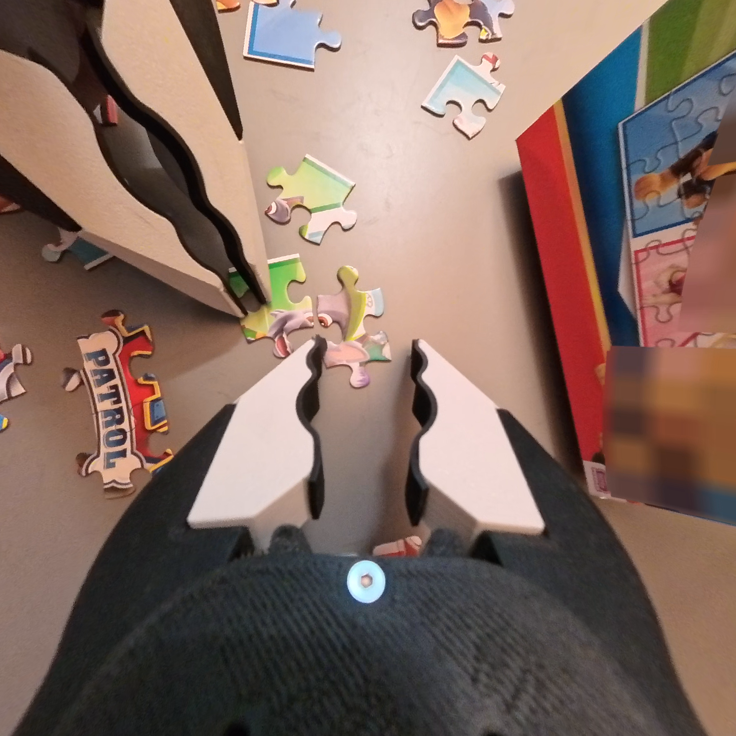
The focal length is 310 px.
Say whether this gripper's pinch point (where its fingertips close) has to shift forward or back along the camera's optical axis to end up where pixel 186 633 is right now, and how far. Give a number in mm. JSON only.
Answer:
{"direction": "back", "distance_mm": 108}

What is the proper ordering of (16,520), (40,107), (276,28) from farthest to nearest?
(276,28)
(16,520)
(40,107)

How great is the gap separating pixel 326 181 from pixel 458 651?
0.186 meters

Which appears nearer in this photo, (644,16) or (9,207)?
(9,207)

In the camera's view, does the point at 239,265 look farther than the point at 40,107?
Yes

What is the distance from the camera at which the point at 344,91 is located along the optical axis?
0.168 metres

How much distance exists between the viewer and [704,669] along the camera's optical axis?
0.521 ft

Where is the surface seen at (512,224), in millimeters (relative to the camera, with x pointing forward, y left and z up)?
(170, -80, 79)

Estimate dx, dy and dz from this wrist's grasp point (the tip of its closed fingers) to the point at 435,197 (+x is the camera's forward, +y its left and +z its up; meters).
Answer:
(0.015, -0.037, 0.078)

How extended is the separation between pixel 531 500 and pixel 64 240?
0.725 ft

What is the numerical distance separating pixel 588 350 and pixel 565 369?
14 millimetres

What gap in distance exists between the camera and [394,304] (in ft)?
0.532

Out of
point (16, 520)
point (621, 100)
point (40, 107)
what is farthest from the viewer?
point (16, 520)

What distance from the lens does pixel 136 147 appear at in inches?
6.17

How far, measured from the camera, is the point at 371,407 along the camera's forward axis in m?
0.157

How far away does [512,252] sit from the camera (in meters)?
0.169

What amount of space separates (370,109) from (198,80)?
10.1 cm

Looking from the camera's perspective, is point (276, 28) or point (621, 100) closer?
point (621, 100)

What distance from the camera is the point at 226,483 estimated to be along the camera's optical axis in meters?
0.070

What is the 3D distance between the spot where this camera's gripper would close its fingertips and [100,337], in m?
0.129

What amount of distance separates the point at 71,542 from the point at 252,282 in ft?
0.477

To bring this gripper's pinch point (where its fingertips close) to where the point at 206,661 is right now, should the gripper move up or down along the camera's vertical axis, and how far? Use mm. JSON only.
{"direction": "down", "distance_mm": 54}

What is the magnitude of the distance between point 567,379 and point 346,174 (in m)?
0.154

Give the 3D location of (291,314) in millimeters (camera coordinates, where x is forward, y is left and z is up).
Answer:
(157, 39, 27)

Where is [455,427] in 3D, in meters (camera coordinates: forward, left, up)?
(0.085, -0.024, -0.016)

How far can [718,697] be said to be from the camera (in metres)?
0.158

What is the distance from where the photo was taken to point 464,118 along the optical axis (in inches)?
6.74
